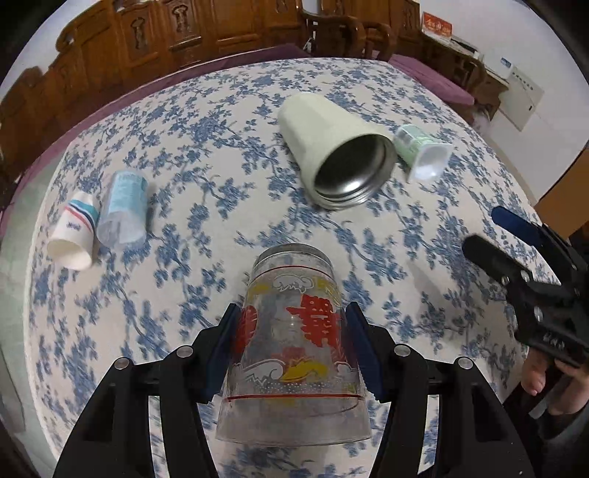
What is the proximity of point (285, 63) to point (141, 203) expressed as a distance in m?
0.497

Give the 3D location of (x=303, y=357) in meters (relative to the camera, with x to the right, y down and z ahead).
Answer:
(0.003, 0.039, 0.075)

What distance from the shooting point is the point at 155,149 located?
0.279 meters

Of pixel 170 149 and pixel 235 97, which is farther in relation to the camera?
pixel 235 97

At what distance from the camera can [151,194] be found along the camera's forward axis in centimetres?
24.0

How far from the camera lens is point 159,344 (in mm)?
168

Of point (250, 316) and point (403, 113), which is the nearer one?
point (250, 316)

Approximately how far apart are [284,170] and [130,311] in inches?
9.11

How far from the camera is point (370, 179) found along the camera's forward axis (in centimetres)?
22.4

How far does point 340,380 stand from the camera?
7.3 cm

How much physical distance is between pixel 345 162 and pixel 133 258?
0.837 feet

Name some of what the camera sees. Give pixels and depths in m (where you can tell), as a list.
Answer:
- desk (228, 121): 0.302 m
- tumbler (331, 147): 0.158 m
- clear glass (295, 342)

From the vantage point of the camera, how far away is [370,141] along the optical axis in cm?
19.8

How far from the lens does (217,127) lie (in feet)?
0.972

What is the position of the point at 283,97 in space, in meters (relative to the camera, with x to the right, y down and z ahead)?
(-0.018, -0.268, 0.334)

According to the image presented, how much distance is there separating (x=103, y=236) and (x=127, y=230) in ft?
0.110

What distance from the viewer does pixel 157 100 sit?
0.362 m

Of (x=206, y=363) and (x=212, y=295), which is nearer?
(x=206, y=363)
